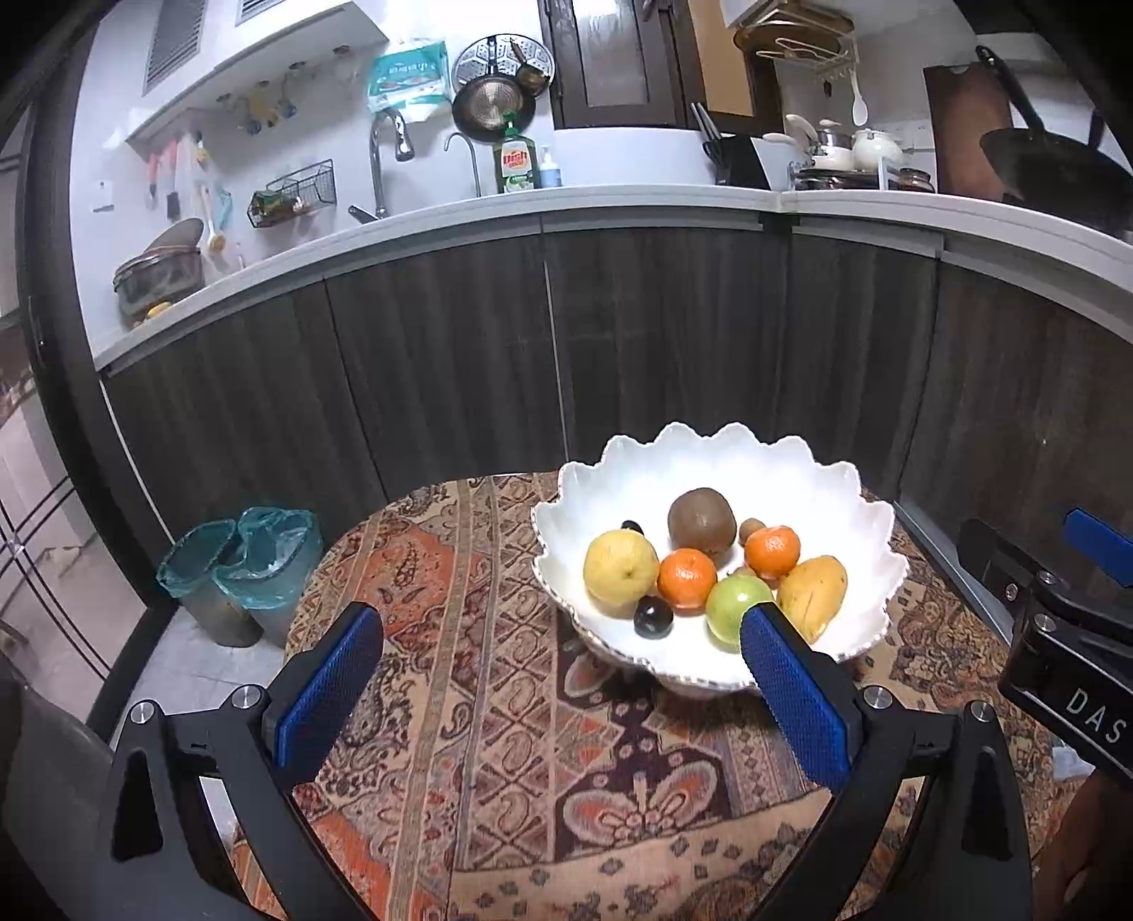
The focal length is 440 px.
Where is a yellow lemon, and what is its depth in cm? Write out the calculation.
Pixel: (619, 570)
Edges: (583, 567), (658, 567)
Size in the image = 658 - 583 = 75 px
Physical size ≈ 5.1 cm
Depth = focal length · physical size / size in the image = 440 · 5.1 / 75 = 29.9 cm
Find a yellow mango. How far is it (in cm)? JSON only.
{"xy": [813, 594], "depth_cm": 25.7}
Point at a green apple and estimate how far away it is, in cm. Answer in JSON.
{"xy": [733, 605], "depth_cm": 25.6}
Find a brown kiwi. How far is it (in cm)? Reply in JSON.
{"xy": [700, 521], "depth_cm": 32.4}
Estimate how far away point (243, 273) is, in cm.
58.9
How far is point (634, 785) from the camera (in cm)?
20.4
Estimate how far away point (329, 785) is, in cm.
19.9
